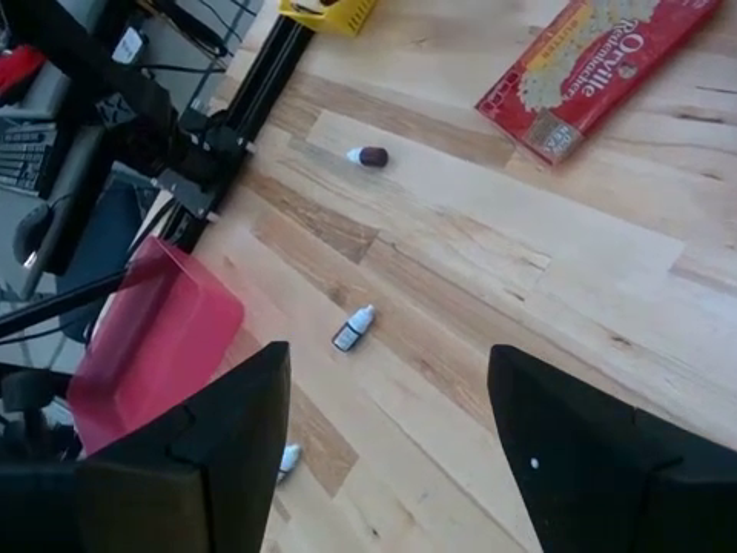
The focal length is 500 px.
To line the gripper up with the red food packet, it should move 17.8 cm to the right and 8.3 cm up.
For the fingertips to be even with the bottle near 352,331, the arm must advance 30.7 cm.
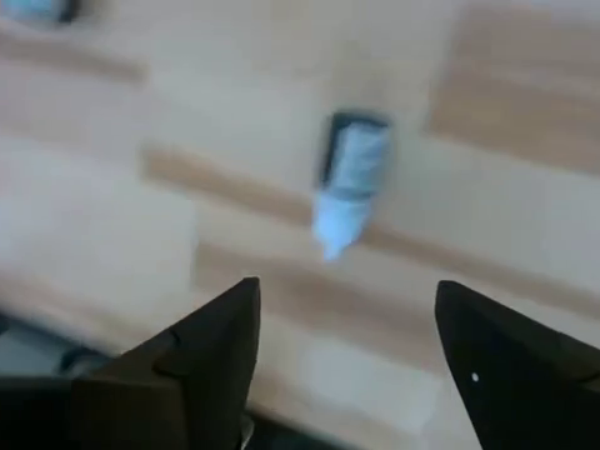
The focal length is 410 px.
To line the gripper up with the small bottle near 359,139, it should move 0.3 cm to the right and 3.7 cm up.
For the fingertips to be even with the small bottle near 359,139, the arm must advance 2.8 cm.
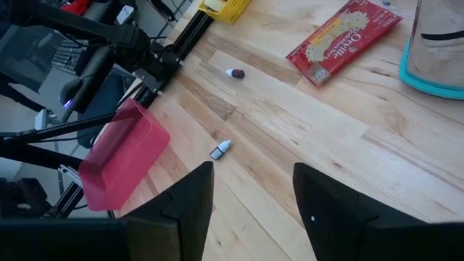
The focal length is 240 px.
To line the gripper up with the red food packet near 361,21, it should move 20.6 cm to the right and 9.1 cm up.
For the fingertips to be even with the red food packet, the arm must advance 34.1 cm.
